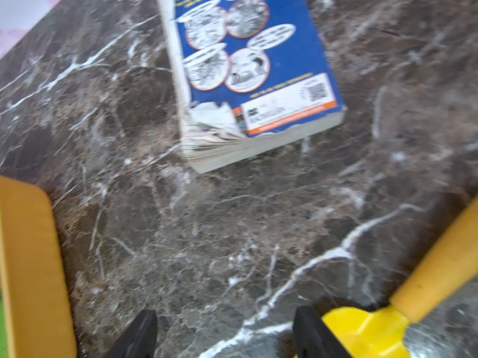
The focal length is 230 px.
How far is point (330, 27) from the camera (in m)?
0.210
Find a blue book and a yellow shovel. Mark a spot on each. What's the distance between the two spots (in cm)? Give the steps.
Blue book: at (257, 91), depth ≈ 19.2 cm
Yellow shovel: at (370, 340), depth ≈ 16.1 cm
Offset across the image ≈ 18.9 cm
Depth offset = 19.2 - 16.1 = 3.1 cm
Distance = √(offset across the image² + depth offset²) = √(18.9² + 3.1²) = 19.2 cm
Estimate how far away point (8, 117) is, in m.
0.347
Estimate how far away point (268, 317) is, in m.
0.189
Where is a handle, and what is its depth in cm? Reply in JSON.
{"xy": [444, 271], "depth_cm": 14.4}
